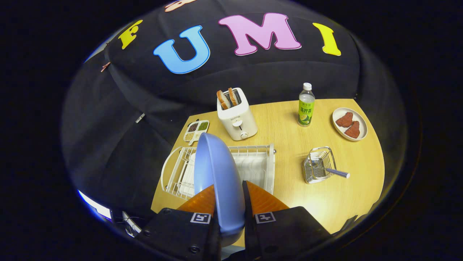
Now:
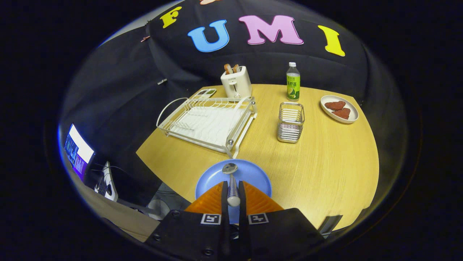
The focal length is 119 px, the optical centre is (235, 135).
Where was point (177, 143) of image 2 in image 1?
hidden
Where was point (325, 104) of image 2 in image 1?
[336, 122]
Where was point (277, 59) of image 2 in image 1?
[273, 70]
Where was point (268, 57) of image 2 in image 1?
[262, 70]
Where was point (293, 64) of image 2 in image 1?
[309, 87]
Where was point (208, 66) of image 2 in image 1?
[190, 91]
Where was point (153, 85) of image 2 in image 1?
[132, 125]
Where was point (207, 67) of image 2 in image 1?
[188, 92]
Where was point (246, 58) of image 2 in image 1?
[236, 74]
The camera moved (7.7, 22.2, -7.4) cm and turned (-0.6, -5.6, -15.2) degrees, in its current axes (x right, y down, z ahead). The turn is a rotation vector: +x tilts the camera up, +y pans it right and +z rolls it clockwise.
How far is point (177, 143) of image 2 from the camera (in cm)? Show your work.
Same point in image 1: hidden, so can't triangulate
Depth ≈ 49.1 cm
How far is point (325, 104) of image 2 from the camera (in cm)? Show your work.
Same point in image 1: (336, 122)
Lens distortion: too large to triangulate
Depth ≈ 41.6 cm
